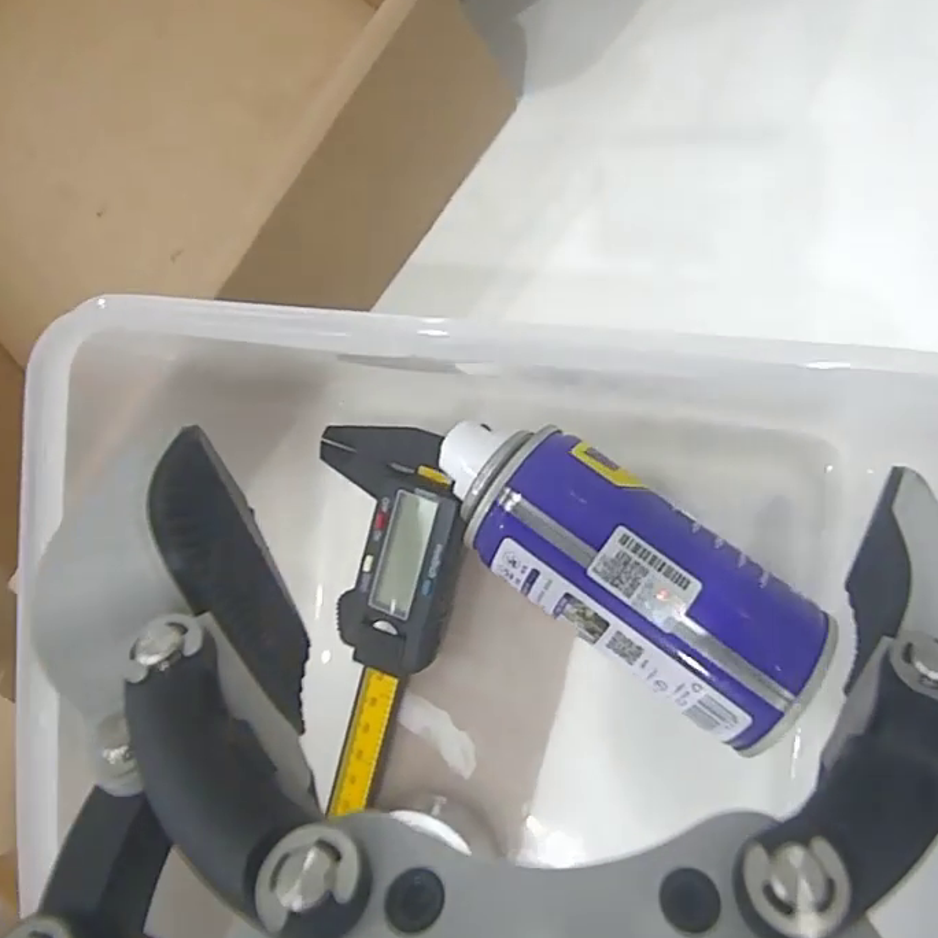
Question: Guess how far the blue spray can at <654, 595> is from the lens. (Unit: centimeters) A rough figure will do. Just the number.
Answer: 16

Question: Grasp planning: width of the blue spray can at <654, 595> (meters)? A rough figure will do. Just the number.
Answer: 0.04

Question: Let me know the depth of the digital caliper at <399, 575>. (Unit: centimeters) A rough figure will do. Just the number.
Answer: 20

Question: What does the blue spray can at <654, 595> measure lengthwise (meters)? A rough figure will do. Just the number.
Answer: 0.11

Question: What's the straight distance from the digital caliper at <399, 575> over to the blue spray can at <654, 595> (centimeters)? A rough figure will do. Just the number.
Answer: 9

